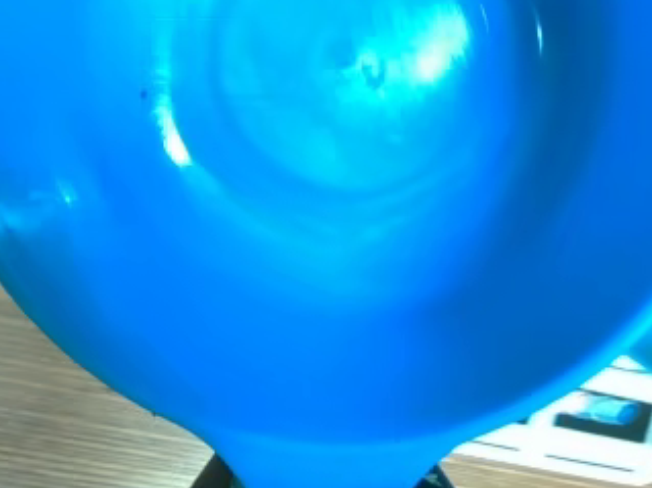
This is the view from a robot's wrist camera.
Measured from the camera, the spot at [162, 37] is 0.105 meters away.
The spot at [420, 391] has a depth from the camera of 0.083 meters.
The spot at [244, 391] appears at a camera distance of 0.085 meters.
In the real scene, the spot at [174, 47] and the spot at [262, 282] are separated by 0.040 meters, point to point.
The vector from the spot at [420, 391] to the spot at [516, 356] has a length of 0.013 meters.
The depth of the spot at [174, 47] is 0.106 meters.
